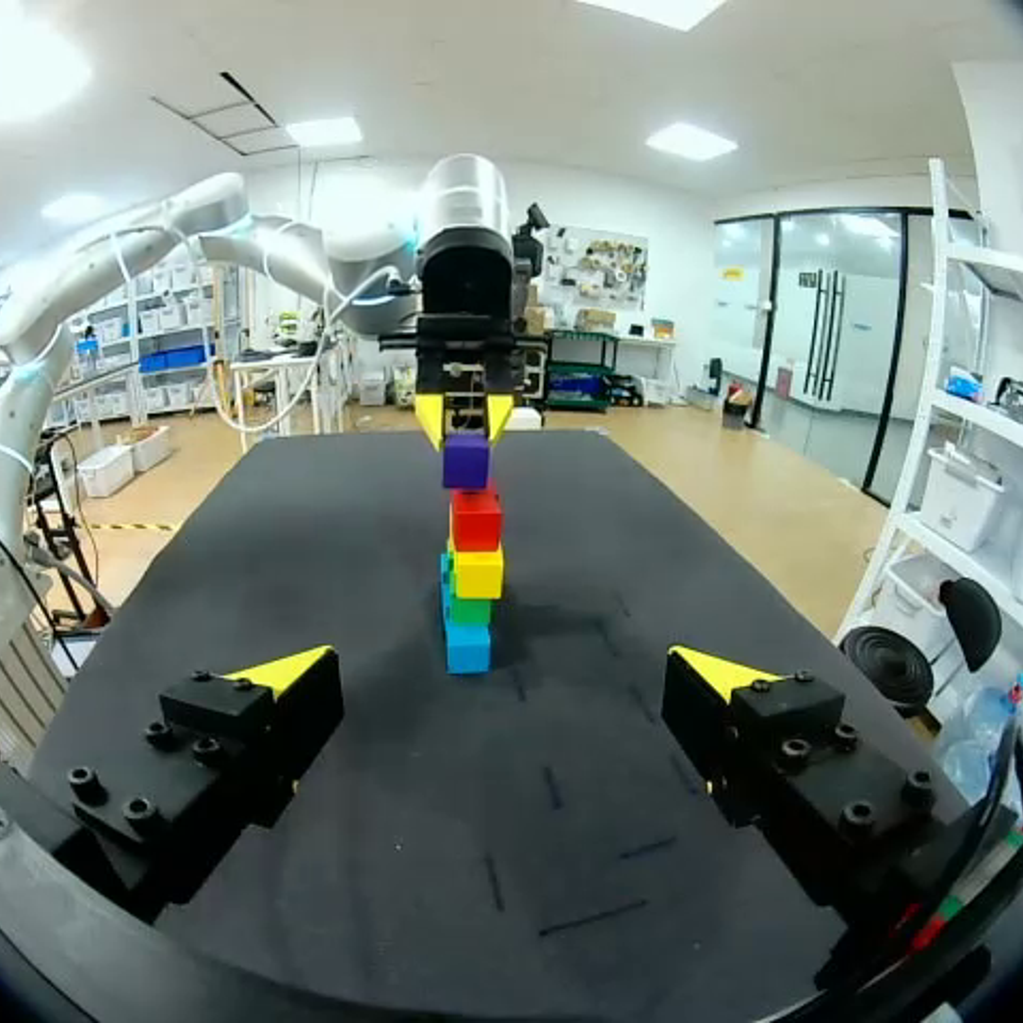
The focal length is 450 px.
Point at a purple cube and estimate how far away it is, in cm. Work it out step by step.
Location: (465, 448)
Edge pixels: (466, 433), (466, 489)
Size in pixels = 489 - 433 = 56 px
Actual size: about 3.7 cm
Distance = focal length * actual size / size in pixels = 450 * 3.7 / 56 = 29.7 cm
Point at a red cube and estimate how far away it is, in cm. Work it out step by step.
Location: (474, 506)
Edge pixels: (477, 491), (477, 550)
Size in pixels = 550 - 491 = 59 px
Actual size: about 4.1 cm
Distance = focal length * actual size / size in pixels = 450 * 4.1 / 59 = 31.3 cm
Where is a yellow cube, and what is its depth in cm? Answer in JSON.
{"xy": [478, 570], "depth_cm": 29.4}
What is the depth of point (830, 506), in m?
2.543
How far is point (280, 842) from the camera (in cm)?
16.6
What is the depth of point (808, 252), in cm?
309.2
